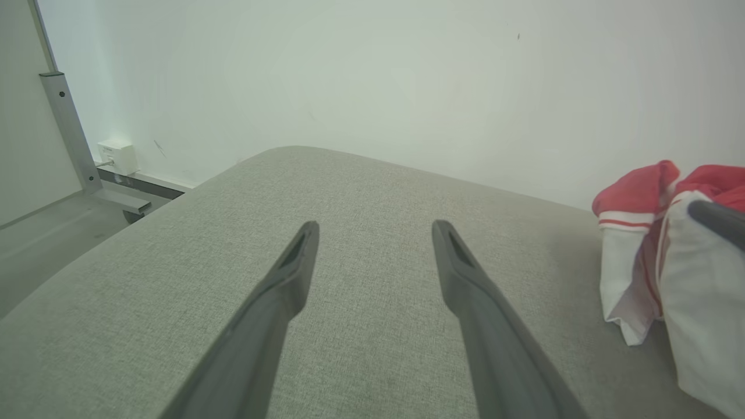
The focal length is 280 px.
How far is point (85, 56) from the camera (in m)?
0.658
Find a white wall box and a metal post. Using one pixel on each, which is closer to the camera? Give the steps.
White wall box: at (116, 156), depth ≈ 78.8 cm
Metal post: at (71, 134), depth ≈ 65.7 cm
Comparison: 65.7 < 78.8
Closer: metal post
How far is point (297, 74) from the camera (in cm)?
62.0
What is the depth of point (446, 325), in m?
0.228
